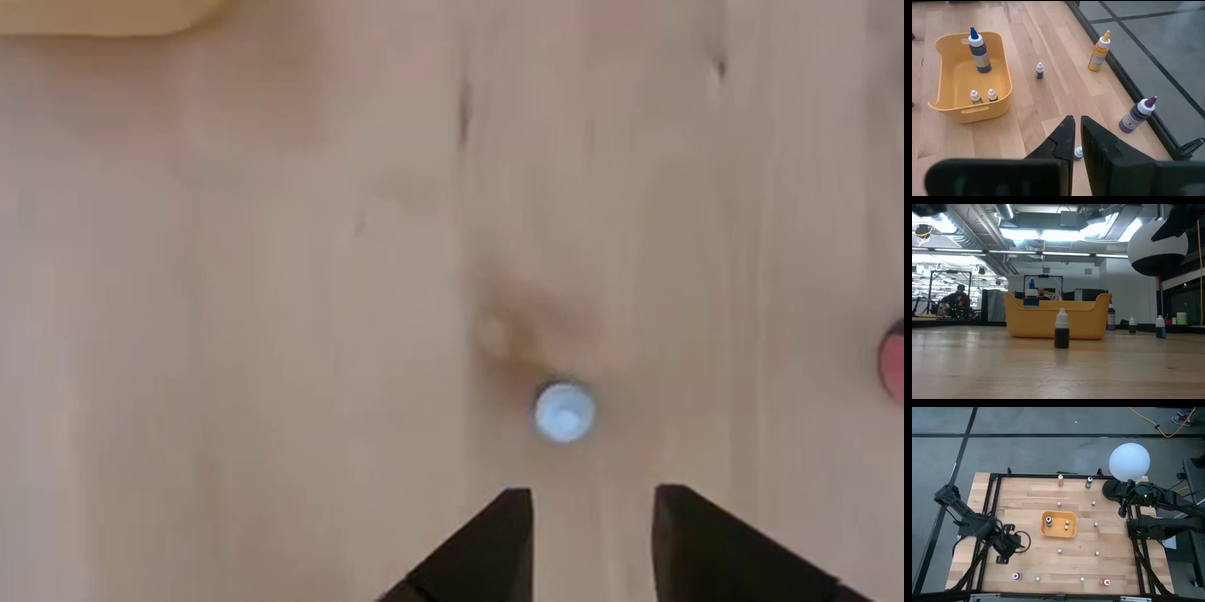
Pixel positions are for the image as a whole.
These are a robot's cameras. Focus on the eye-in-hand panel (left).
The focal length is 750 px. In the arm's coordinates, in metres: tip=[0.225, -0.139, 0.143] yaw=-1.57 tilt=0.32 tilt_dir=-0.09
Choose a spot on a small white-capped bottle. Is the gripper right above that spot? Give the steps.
Small white-capped bottle: at (562, 413)
Going straight down, the gripper lands at: (519, 433)
Gap right in the picture ≈ 0.012 m
Gap up in the picture ≈ 0.009 m
Picture right, in the arm's axes = (cos(yaw), sin(yaw)) = (cos(-1.57), sin(-1.57)) = (0.001, -1.000)
Picture up, in the arm's axes = (-sin(yaw), cos(yaw)) = (1.000, 0.001)
Move = gap right * picture right + gap up * picture up = 0.012 * (0.001, -1.000) + 0.009 * (1.000, 0.001) = (0.009, -0.012) m
Goal = tip + move = (0.225, -0.139) + (0.009, -0.012) = (0.234, -0.151) m
Length of the move = sqrt(0.009^2 + (-0.012)^2) = 0.015 m
Lined up (within 0.02 m)? 0.015 < 0.02, so yes
